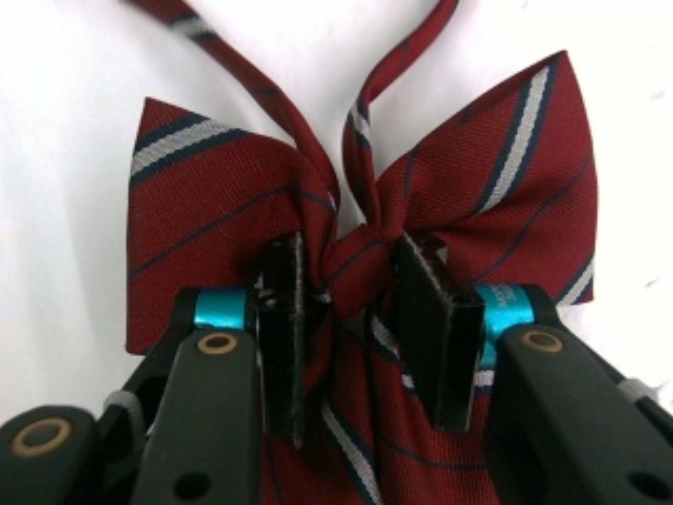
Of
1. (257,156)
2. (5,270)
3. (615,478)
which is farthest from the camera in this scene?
(5,270)

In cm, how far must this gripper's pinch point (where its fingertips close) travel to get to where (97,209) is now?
7.0

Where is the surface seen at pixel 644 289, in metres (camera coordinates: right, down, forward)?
(0.083, 0.010, 0.129)

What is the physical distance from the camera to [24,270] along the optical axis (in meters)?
0.120

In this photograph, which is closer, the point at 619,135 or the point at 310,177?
the point at 310,177

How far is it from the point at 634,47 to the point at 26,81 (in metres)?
0.175

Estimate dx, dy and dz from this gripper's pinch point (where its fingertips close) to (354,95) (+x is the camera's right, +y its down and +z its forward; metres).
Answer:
(0.004, -0.051, 0.018)

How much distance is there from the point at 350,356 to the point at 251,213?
0.037 metres

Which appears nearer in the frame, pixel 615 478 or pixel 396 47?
pixel 615 478

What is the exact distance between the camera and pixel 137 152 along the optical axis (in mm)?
93

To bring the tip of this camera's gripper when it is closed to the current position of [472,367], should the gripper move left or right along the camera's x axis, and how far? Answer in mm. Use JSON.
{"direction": "right", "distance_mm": 21}

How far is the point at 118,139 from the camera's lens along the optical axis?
0.125 metres

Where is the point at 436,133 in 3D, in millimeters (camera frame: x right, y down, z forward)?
(21, -25, 97)

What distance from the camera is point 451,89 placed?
0.433 ft

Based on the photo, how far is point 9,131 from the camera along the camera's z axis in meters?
0.123

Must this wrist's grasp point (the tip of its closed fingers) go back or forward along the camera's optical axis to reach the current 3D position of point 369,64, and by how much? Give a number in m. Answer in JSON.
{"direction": "forward", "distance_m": 0.019}

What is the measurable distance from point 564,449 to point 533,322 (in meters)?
0.029

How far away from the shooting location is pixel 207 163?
9.3cm

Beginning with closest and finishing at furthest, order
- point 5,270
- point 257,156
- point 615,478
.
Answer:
point 615,478 < point 257,156 < point 5,270

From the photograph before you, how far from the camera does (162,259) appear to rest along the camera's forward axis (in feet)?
0.318

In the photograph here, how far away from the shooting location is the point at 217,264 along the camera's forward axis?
0.322ft

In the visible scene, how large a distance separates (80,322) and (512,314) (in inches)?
4.23

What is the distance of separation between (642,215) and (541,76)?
2.45 inches

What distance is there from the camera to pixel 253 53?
0.130 meters

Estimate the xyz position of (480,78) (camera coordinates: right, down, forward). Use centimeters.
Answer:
(4.1, -4.9, 13.3)

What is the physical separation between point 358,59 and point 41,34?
93 mm
